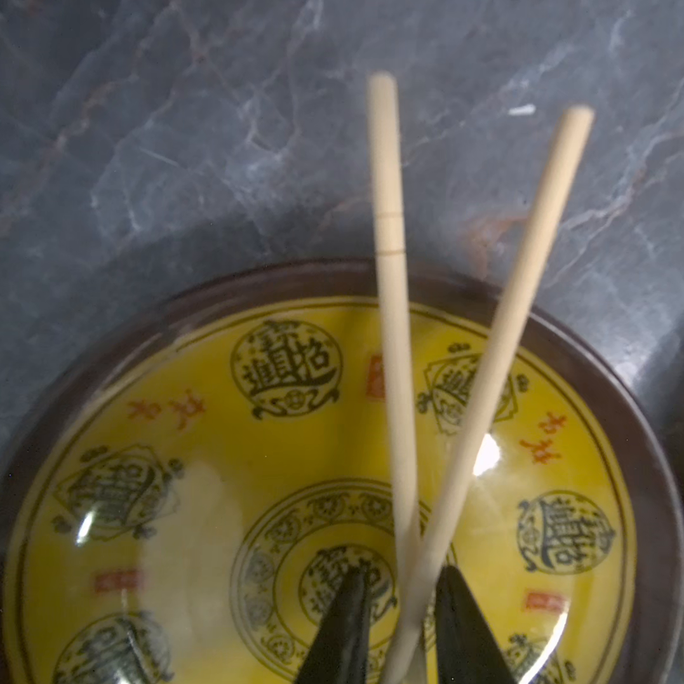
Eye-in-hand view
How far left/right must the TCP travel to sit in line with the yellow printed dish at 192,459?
Left 0.04 m.

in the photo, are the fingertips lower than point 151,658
No.

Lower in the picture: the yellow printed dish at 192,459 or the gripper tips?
The gripper tips.

